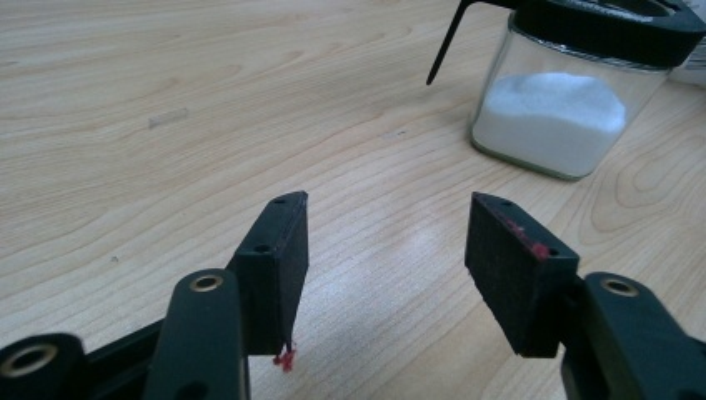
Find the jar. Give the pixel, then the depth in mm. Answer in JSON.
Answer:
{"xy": [565, 107], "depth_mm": 174}

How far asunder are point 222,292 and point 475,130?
17.7cm

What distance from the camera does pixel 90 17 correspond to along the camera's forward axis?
27.1 centimetres

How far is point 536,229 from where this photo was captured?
0.258 feet

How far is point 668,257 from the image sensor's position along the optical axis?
167 mm

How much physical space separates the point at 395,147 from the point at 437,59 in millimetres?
57

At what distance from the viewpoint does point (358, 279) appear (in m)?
0.142

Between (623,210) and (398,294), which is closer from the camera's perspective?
(398,294)

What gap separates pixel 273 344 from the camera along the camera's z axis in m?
0.075

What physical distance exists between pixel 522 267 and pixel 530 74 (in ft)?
0.434

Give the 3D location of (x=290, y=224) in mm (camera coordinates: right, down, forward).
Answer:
(-15, 5, 84)

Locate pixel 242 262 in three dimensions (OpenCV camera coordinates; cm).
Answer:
(-2.2, 1.2, 7.1)

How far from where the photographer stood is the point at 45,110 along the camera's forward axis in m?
0.191

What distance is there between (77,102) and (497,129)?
23.2cm

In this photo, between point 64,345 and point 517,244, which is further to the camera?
point 517,244

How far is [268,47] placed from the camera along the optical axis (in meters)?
0.271

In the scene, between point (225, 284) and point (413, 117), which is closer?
point (225, 284)

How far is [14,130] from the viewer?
178 mm
